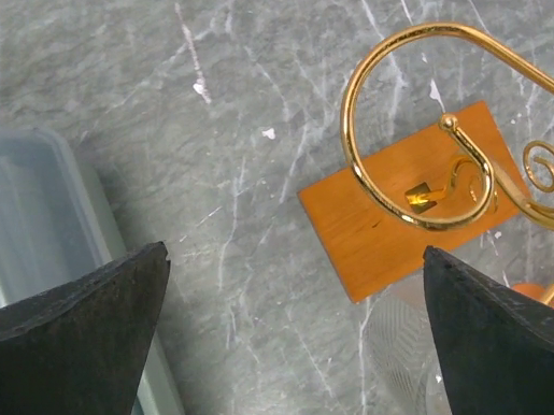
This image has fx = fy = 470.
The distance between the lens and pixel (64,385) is 9 centimeters.
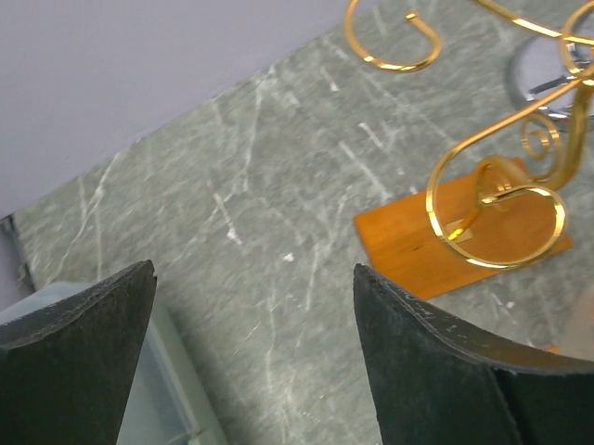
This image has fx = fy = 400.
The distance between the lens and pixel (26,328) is 8 centimeters.
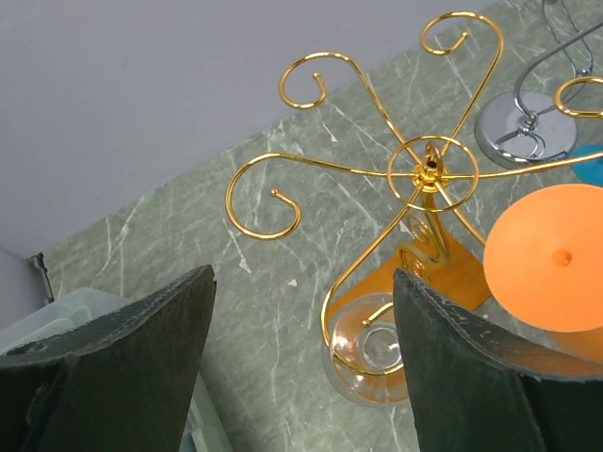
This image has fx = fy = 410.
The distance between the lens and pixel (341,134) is 68 centimeters.
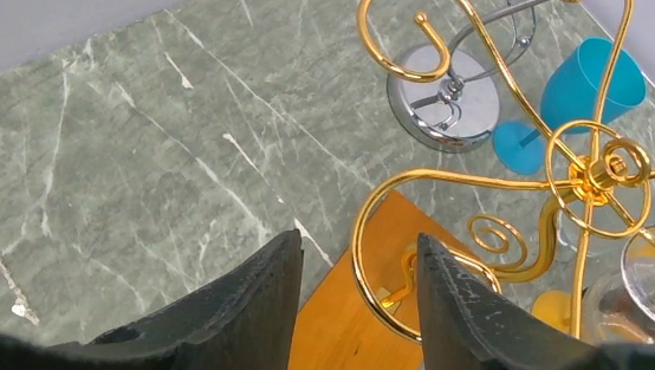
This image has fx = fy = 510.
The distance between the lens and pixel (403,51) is 63 centimeters.
